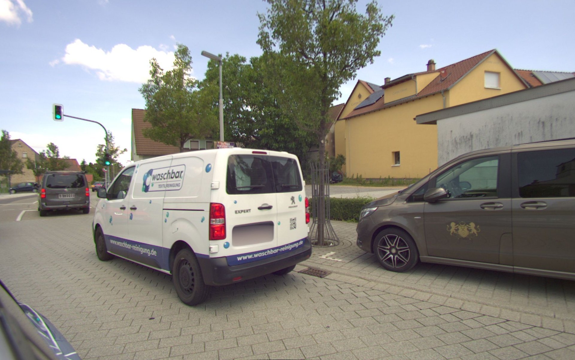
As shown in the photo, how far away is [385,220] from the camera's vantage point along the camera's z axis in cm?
484

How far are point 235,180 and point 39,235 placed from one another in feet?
29.3

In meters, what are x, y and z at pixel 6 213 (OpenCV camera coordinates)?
(-14.20, 1.70, 15.34)

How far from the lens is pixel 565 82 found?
268 inches

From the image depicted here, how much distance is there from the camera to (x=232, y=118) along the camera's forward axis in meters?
29.6

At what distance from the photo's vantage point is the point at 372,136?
91.0ft

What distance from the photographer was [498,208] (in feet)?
12.6

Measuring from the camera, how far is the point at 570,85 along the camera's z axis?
267 inches

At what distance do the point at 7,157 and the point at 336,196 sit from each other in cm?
7715

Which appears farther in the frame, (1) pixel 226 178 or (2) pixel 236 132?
(2) pixel 236 132

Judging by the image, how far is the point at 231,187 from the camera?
3.13m

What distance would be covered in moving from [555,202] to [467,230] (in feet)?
3.21

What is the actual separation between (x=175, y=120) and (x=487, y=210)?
935cm

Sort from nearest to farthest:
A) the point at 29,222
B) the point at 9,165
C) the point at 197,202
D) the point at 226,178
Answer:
the point at 226,178 → the point at 197,202 → the point at 29,222 → the point at 9,165

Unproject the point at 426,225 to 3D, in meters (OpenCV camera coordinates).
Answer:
(2.12, 0.67, 4.42)

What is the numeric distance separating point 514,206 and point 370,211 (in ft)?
6.43

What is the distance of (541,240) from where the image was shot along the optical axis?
11.7 ft

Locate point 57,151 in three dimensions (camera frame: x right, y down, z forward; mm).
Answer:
(-37651, -4476, 49887)

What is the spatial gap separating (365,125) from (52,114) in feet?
80.7

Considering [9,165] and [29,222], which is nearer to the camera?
[29,222]

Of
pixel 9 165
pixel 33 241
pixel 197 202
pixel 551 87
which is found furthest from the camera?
pixel 9 165

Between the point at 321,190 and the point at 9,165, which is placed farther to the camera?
the point at 9,165

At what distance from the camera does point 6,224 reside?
37.3 ft
